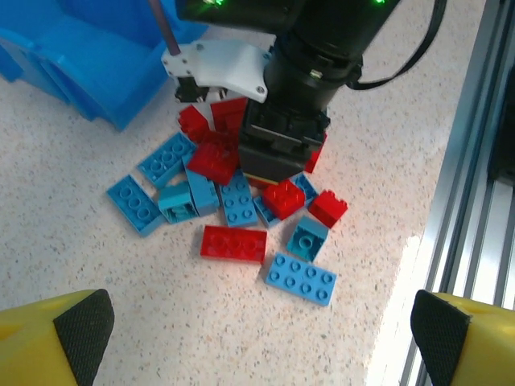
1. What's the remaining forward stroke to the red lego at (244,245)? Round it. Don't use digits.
nineteen centimetres
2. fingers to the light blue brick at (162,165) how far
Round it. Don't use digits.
twenty-nine centimetres
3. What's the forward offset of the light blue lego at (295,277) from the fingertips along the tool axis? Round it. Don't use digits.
seventeen centimetres
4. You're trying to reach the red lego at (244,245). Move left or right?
left
